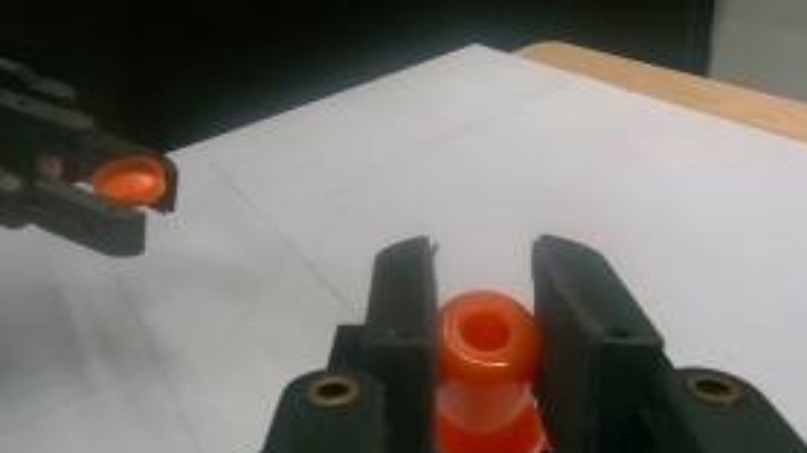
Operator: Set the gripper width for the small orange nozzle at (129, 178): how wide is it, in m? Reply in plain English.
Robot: The breadth of the small orange nozzle at (129, 178) is about 0.026 metres.
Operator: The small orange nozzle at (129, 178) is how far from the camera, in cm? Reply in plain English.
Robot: The camera is separated from the small orange nozzle at (129, 178) by 24.4 centimetres.
